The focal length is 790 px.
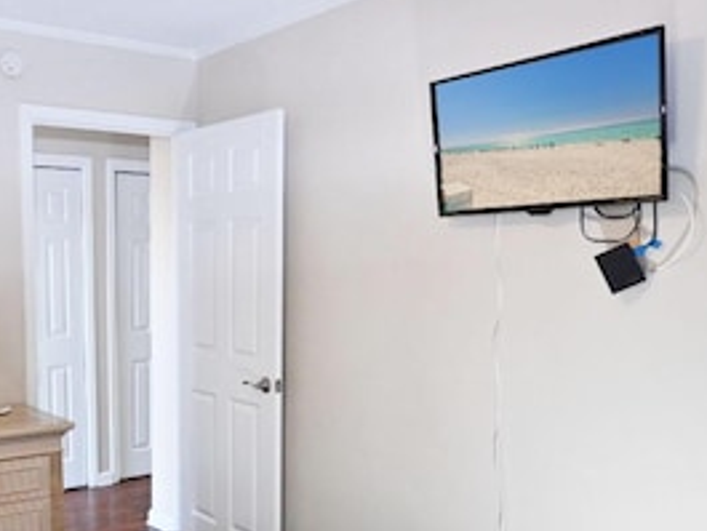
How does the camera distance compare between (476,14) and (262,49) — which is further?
(262,49)

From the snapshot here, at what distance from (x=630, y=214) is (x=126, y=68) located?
7.31 feet

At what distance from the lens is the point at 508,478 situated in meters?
2.58

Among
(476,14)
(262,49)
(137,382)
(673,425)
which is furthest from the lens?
(137,382)

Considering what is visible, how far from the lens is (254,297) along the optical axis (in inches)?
129

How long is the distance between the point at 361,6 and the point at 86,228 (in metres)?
2.42

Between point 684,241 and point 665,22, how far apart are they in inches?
22.3

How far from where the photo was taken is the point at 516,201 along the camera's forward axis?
2.46 meters

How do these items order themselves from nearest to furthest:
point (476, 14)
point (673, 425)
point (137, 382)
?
point (673, 425)
point (476, 14)
point (137, 382)

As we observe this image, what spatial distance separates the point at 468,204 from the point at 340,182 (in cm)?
66

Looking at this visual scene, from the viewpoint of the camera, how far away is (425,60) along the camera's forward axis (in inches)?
111

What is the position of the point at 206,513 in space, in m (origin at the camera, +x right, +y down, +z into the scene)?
(-0.69, 1.16, 3.56)

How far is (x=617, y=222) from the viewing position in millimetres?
2354

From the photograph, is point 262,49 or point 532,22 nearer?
point 532,22

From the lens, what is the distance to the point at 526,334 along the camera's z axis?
2.53 m

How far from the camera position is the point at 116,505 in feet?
14.3

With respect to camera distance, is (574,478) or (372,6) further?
(372,6)

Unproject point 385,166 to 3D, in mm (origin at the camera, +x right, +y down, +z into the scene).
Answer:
(89, -341, 2935)

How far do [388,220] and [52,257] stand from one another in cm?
246

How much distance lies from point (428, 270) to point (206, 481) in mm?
1536

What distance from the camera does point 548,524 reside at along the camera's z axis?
98.0 inches

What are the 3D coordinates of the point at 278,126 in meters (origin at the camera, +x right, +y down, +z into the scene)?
(-0.31, -0.54, 3.17)

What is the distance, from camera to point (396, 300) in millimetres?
2887
